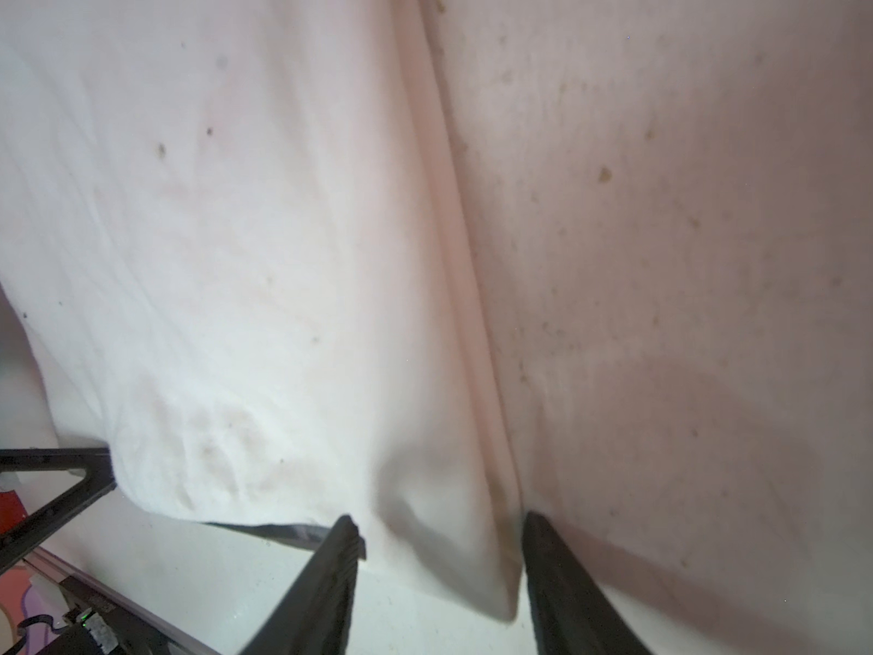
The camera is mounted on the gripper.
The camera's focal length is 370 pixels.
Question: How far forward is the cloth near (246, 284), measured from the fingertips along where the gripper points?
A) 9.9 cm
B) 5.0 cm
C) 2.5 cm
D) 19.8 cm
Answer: C

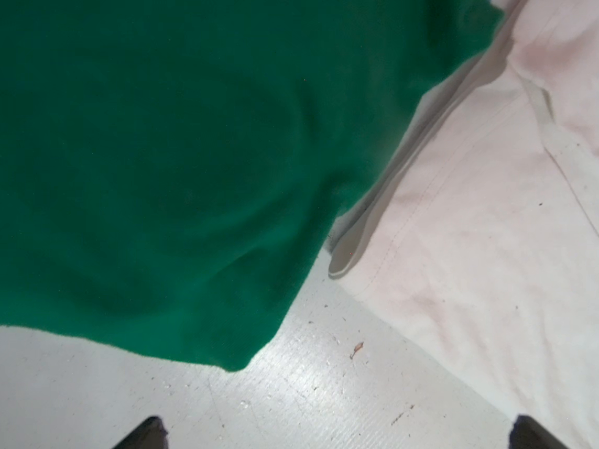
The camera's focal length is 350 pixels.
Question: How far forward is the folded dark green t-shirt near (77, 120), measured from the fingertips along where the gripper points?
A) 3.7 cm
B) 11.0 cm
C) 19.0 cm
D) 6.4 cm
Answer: A

